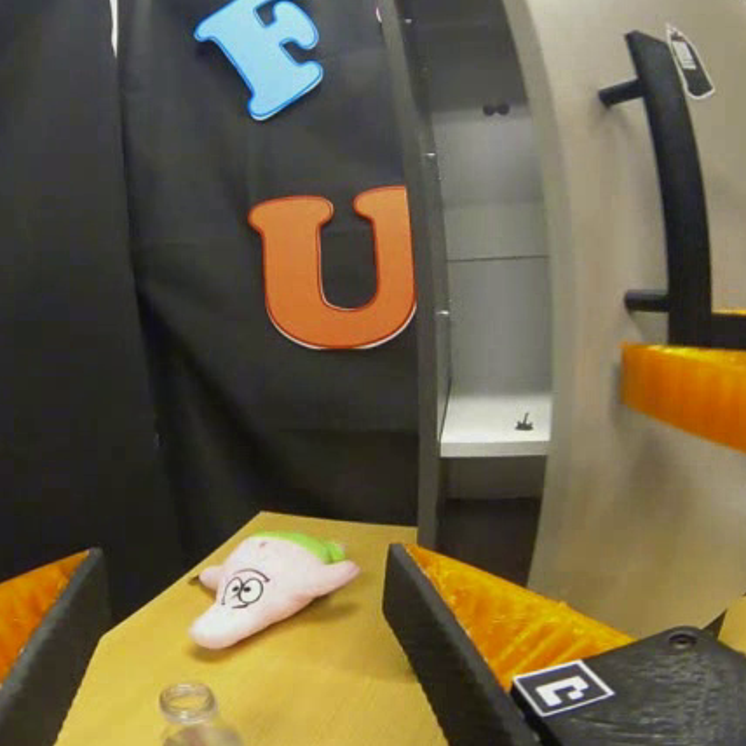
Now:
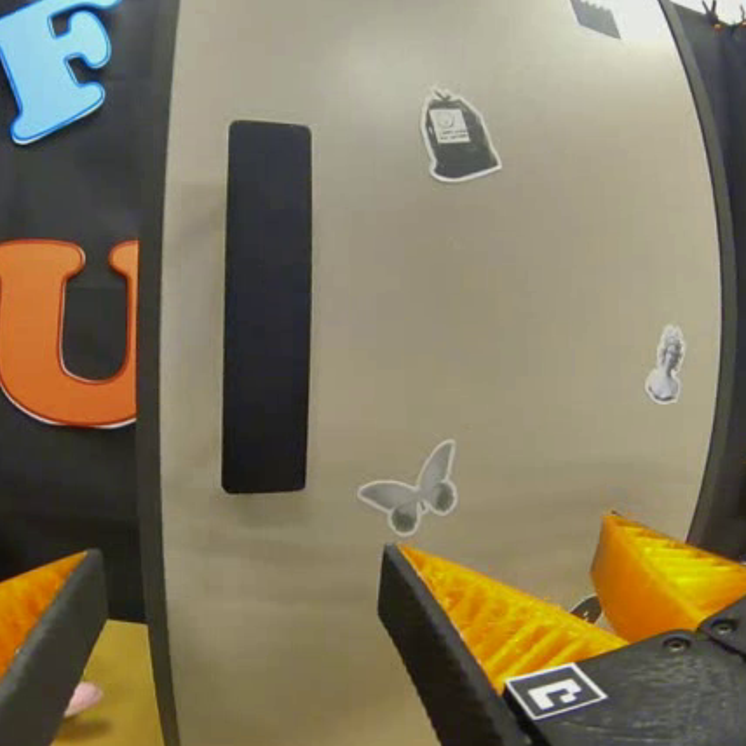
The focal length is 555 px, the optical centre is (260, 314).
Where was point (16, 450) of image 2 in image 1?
[287, 376]
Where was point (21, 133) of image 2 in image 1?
[258, 110]
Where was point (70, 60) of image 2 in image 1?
[284, 44]
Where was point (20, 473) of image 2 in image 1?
[292, 393]
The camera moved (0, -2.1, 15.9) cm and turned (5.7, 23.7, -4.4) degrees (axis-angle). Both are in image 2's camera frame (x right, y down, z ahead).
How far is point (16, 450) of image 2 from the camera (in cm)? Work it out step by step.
Same point in image 1: (287, 376)
Lens distortion: too large to triangulate
Estimated depth ~ 72.2 cm
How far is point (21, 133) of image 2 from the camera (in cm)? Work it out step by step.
Same point in image 1: (258, 110)
Lens distortion: too large to triangulate
Estimated depth ~ 76.8 cm
